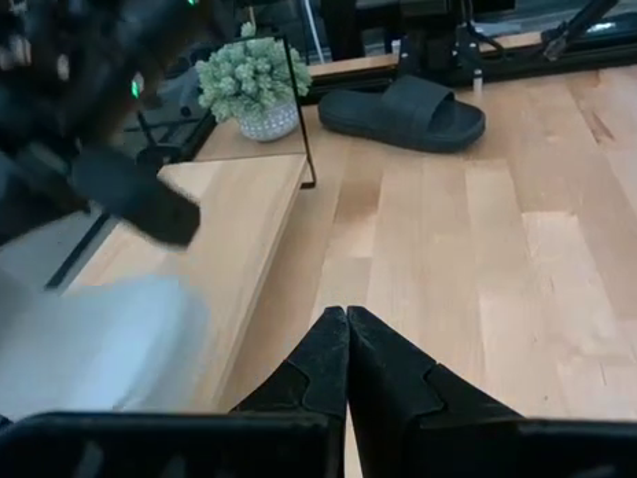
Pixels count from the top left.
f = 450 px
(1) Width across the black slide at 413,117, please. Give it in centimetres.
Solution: Maybe 9.4 centimetres.
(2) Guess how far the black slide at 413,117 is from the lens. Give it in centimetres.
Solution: I'd estimate 54.9 centimetres.
